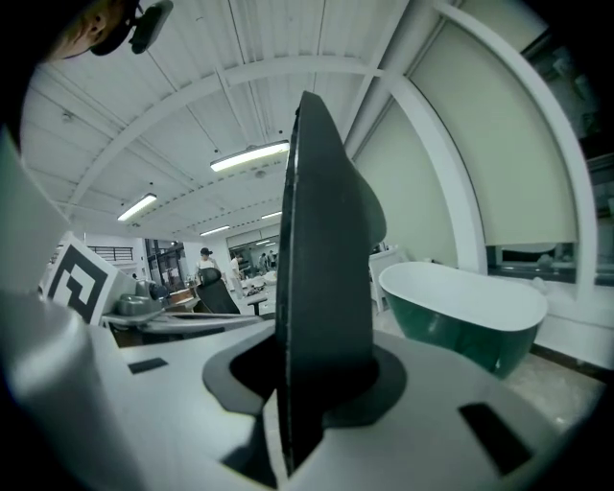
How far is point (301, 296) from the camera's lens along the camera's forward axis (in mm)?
60

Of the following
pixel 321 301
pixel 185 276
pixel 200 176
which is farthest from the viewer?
pixel 185 276

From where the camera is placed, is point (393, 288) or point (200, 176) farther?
point (200, 176)

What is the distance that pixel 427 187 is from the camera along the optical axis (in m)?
1.214

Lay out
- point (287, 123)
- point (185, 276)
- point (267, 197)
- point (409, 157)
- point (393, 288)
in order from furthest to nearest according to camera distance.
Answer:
1. point (185, 276)
2. point (267, 197)
3. point (287, 123)
4. point (409, 157)
5. point (393, 288)

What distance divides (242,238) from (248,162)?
2.986m

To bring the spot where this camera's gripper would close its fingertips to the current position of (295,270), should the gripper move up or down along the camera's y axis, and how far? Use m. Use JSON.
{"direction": "up", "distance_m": 0.042}

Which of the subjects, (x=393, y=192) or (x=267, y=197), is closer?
(x=393, y=192)

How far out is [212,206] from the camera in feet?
11.173

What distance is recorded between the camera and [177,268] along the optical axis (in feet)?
14.942

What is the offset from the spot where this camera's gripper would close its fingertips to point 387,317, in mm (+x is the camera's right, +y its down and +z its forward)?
(966, 817, 1427)

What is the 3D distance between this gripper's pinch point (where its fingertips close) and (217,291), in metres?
1.525

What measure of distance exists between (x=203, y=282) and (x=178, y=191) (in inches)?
97.47

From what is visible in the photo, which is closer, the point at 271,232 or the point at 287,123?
the point at 287,123

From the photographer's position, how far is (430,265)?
1.148m

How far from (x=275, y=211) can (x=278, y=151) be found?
104.99 inches

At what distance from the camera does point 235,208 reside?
406.5 centimetres

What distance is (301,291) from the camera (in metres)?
0.061

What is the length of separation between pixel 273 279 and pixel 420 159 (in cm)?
540.3

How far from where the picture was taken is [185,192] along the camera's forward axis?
2.378 metres

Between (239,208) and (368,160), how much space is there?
375.7 centimetres

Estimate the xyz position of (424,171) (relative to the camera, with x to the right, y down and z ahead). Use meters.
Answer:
(1.220, -0.793, 1.177)

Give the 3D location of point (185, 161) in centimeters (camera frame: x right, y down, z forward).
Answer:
(-190.5, -132.2, 165.4)

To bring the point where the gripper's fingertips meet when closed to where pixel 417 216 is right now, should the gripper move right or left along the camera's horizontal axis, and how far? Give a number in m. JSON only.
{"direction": "right", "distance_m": 1.308}

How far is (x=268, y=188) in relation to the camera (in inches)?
137.94

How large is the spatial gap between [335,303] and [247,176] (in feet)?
10.098

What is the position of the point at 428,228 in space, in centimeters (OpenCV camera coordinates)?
(135.3, -20.1, 135.3)
